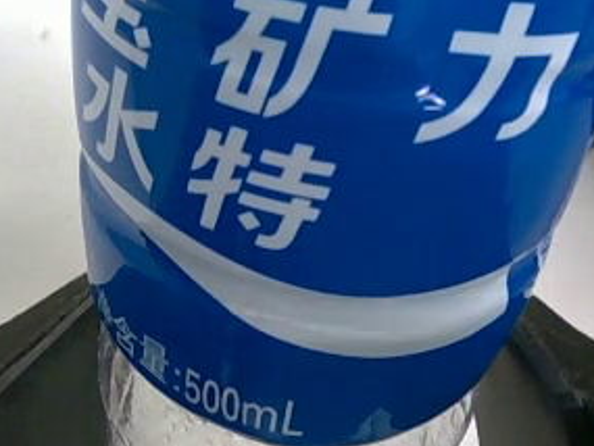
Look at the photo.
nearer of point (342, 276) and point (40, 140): Point (342, 276).
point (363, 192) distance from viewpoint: 0.082 metres.
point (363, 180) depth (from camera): 0.082 metres.
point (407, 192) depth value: 0.083 metres.
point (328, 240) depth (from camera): 0.085 metres.
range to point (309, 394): 0.097 metres.
